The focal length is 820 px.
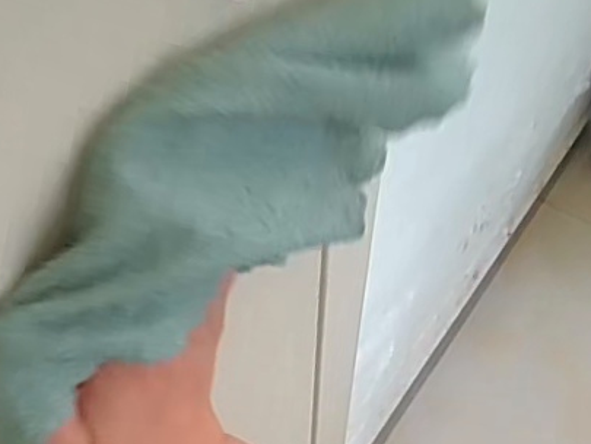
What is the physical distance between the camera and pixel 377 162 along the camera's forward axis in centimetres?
36.7

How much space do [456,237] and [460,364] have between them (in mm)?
254

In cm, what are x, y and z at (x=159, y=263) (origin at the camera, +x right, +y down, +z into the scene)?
(-3.8, 1.2, 23.5)

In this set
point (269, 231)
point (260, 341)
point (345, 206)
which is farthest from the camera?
point (260, 341)

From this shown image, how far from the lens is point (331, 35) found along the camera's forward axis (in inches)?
10.28

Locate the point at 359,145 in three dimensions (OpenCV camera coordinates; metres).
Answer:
(0.027, -0.032, 0.348)

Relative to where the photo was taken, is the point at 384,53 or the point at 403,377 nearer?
the point at 384,53

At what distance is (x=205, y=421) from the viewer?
295mm

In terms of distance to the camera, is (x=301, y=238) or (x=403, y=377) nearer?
(x=301, y=238)

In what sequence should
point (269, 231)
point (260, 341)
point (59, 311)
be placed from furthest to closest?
point (260, 341)
point (269, 231)
point (59, 311)

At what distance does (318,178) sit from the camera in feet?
0.96

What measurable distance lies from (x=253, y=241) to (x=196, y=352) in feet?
0.19

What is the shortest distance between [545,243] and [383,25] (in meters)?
1.04

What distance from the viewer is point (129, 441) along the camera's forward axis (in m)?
0.27

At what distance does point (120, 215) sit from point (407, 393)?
82.9 cm

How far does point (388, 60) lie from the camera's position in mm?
282

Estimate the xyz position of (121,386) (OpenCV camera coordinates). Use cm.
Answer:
(-5.5, 5.2, 25.9)

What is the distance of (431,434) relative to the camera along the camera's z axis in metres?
1.03

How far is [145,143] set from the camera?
0.751 ft

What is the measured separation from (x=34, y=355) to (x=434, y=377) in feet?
2.95

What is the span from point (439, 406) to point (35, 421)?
87.4cm

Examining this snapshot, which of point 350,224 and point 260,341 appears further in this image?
point 260,341

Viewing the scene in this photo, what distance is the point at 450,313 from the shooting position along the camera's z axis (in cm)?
103.2
